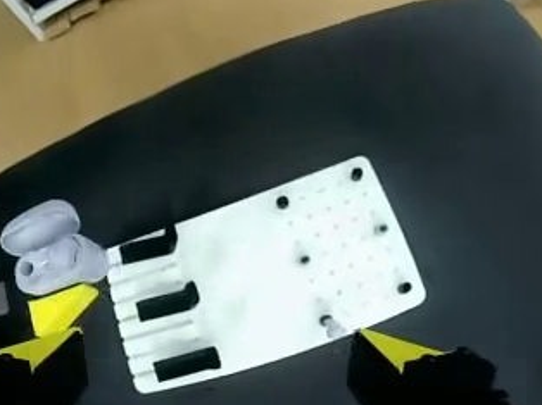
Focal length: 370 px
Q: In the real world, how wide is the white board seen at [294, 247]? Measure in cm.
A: about 16.0 centimetres
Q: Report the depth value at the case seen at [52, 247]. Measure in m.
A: about 0.177 metres
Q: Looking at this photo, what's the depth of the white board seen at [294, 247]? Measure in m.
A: about 0.345 metres
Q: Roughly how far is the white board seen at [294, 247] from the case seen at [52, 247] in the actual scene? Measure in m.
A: about 0.229 metres
